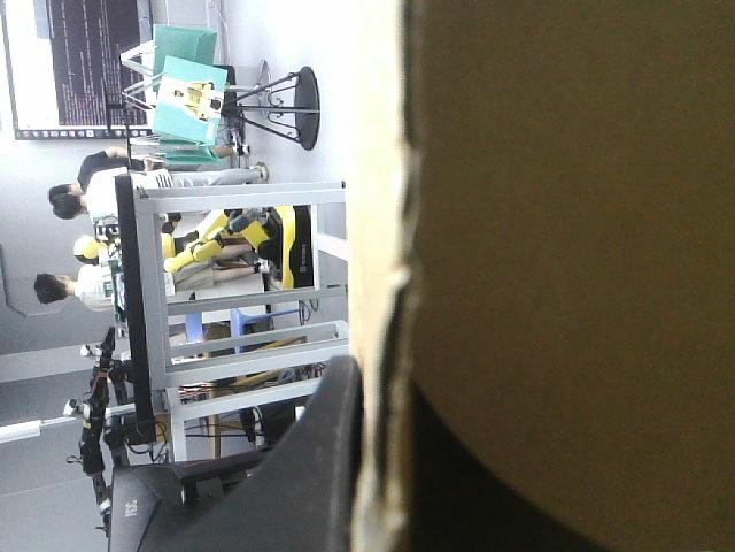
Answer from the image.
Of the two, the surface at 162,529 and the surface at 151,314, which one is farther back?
the surface at 151,314
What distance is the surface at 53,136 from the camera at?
4.03 m
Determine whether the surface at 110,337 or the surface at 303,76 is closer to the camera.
the surface at 110,337
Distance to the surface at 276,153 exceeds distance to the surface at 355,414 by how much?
3.76 m
